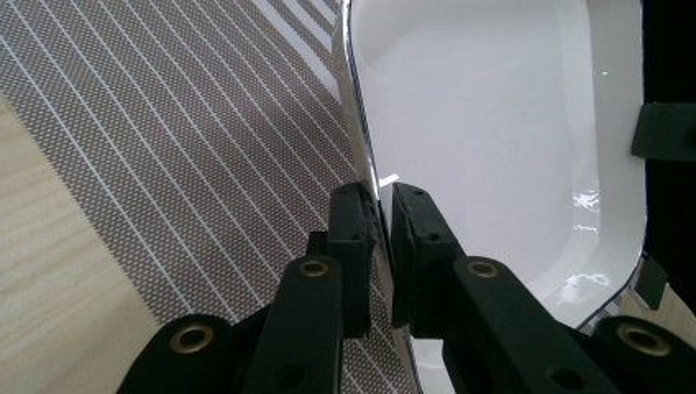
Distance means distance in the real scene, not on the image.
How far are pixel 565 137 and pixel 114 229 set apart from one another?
211mm

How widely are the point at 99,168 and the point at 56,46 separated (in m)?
0.07

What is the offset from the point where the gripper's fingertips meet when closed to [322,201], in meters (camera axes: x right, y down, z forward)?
(-0.024, -0.004, 0.087)

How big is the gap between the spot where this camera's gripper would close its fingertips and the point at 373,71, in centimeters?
5.1

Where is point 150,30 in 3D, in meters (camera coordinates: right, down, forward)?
(-0.115, -0.097, 0.207)

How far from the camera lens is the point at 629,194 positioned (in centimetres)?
16.8

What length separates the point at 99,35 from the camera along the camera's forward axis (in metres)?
0.19

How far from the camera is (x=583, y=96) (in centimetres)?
16.9

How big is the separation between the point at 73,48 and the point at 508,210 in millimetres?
233

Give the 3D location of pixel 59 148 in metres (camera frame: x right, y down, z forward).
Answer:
(-0.130, -0.022, 0.160)

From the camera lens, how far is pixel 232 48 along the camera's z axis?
8.76 inches

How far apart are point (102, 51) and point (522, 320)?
0.23 meters

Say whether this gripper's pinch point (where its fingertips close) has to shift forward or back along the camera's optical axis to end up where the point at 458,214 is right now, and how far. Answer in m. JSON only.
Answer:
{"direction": "forward", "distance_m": 0.030}

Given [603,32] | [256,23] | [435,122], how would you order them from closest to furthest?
1. [435,122]
2. [603,32]
3. [256,23]

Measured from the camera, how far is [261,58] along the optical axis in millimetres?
228

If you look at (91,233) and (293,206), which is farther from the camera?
(293,206)

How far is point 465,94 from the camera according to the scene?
149 millimetres

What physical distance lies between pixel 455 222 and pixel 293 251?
82mm

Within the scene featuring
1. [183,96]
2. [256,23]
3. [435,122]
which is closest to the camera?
[435,122]

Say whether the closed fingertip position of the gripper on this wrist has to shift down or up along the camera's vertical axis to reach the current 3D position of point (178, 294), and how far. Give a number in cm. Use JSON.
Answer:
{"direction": "down", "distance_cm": 3.6}

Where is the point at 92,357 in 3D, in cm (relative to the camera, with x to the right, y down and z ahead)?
(-9.5, 6.1, 13.3)

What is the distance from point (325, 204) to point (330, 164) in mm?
27

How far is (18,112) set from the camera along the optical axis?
0.524 feet

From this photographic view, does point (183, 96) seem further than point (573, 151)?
Yes

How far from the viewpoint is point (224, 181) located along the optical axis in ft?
0.60

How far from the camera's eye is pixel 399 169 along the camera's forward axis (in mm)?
128
